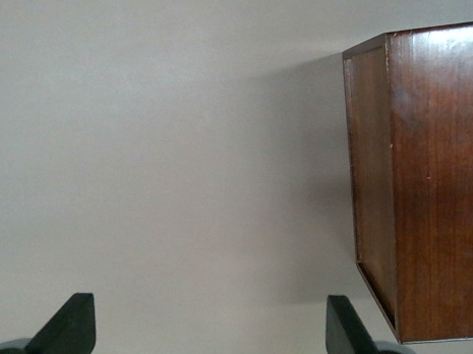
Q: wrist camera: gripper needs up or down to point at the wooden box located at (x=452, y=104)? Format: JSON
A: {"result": "up"}
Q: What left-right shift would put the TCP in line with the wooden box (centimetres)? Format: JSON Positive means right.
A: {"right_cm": 22.9}
